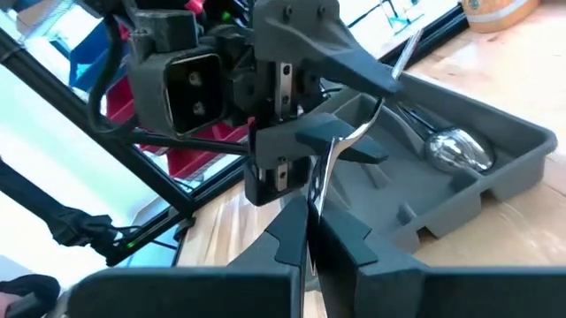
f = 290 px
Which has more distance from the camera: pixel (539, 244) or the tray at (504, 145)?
The tray at (504, 145).
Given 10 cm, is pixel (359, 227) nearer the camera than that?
Yes.
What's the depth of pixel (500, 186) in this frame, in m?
Around 0.230 m.
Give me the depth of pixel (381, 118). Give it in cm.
Around 43.2 cm.
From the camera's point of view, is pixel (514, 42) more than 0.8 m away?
No.
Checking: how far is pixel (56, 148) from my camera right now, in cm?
Around 283.0 cm.
